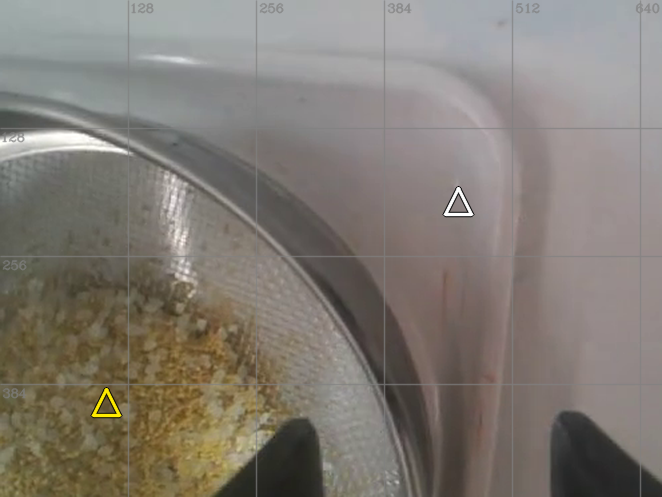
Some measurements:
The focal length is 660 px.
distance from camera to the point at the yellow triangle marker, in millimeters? 203 millimeters.
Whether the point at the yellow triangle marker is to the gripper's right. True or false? False.
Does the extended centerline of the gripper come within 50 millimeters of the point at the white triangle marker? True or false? True.
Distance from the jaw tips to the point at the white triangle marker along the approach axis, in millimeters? 74 millimeters.
